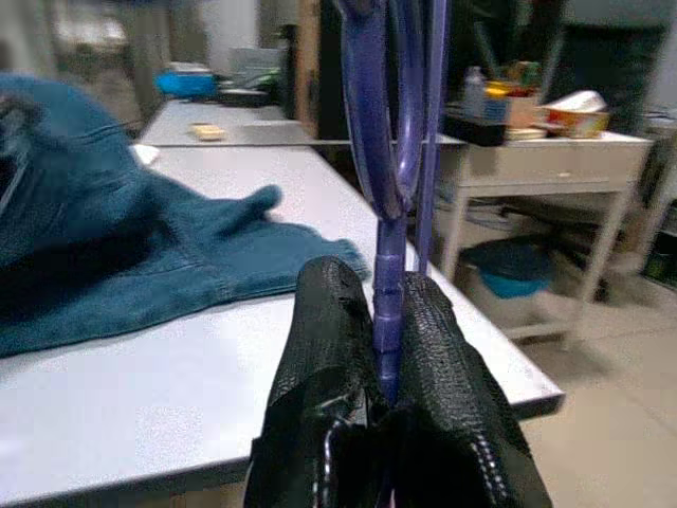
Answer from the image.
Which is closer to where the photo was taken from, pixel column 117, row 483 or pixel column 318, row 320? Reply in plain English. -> It's pixel column 318, row 320.
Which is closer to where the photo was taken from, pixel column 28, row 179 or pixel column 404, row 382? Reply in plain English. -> It's pixel column 404, row 382.
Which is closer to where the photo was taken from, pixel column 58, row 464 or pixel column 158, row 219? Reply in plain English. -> It's pixel column 58, row 464.
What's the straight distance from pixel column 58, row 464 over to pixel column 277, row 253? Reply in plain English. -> Around 8.9 inches, point to point.
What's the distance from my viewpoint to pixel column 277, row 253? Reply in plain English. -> 15.4 inches from the camera.
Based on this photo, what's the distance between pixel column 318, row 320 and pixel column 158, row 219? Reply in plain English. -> Around 14.3 inches.
